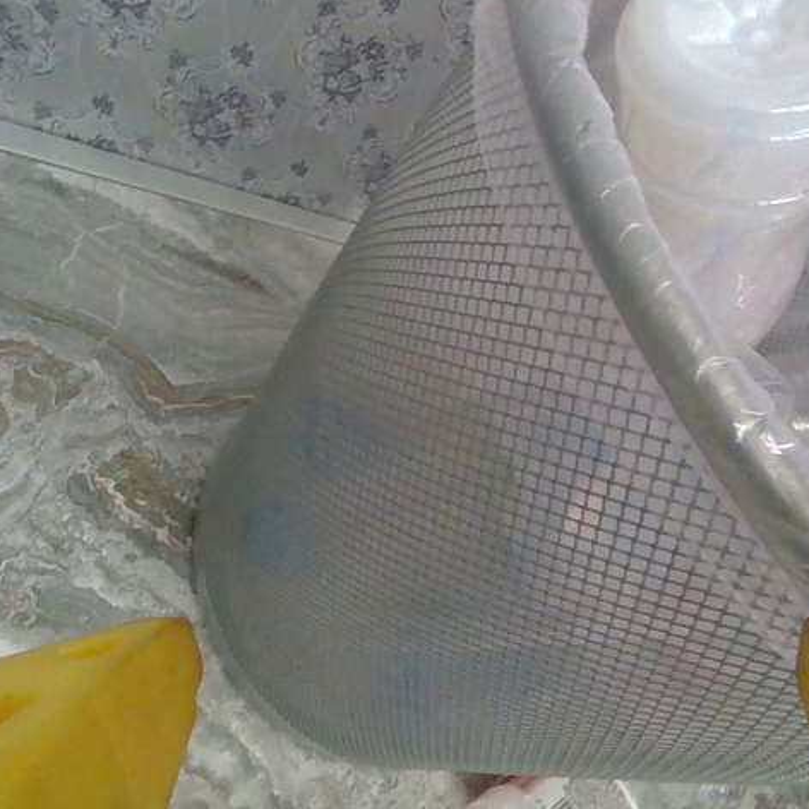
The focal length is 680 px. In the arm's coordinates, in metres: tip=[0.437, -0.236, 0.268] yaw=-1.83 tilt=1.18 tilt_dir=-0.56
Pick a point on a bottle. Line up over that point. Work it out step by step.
Bottle: pixel (751, 88)
Spot straight below the gripper: (124, 798)
Offset right in the picture ≈ 0.026 m
Offset up in the picture ≈ 0.101 m
Picture right, in the arm's axes = (cos(yaw), sin(yaw)) = (cos(-1.83), sin(-1.83)) = (-0.256, -0.967)
Picture up, in the arm's axes = (-sin(yaw), cos(yaw)) = (0.967, -0.256)
Move = offset right · picture right + offset up · picture up = 0.026 · (-0.256, -0.967) + 0.101 · (0.967, -0.256) = (0.091, -0.051) m
Goal = tip + move = (0.437, -0.236) + (0.091, -0.051) = (0.528, -0.287) m
Length of the move = √(0.091² + (-0.051)²) = 0.104 m
Already lined up (within 0.02 m)? 0.104 ≥ 0.02, so no
